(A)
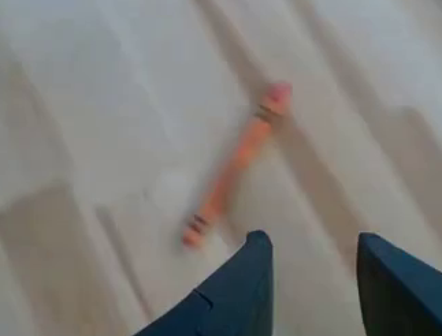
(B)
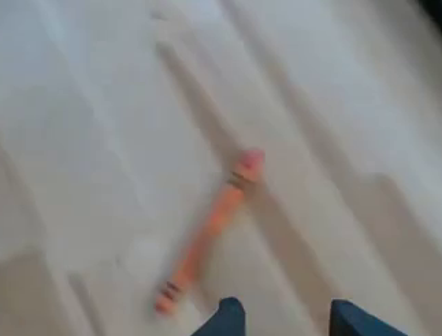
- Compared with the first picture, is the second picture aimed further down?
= no
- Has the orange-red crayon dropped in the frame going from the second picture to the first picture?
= no
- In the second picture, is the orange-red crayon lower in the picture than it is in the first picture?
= yes
